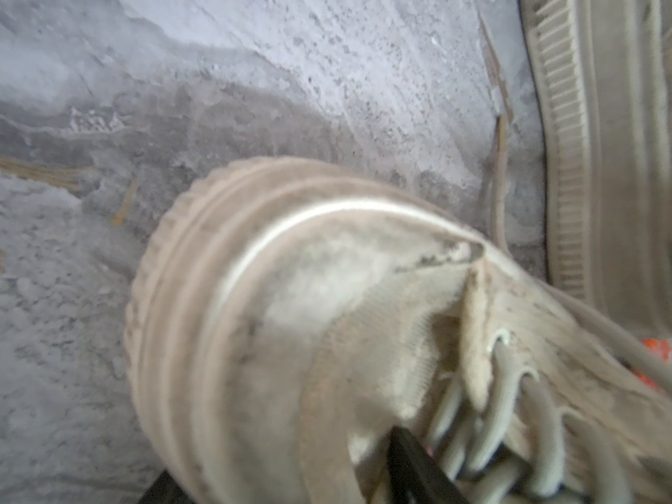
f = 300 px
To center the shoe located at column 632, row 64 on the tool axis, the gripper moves 136 mm right and 104 mm up.
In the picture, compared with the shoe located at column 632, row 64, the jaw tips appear lower.
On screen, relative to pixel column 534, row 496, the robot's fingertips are higher.
